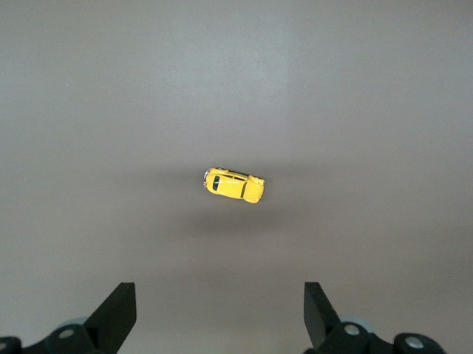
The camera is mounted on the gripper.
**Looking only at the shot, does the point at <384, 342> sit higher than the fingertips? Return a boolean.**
false

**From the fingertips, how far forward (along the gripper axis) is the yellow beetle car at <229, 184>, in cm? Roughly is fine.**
34 cm

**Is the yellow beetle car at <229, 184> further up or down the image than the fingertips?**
up

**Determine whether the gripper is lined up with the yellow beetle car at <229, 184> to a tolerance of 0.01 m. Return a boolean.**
false

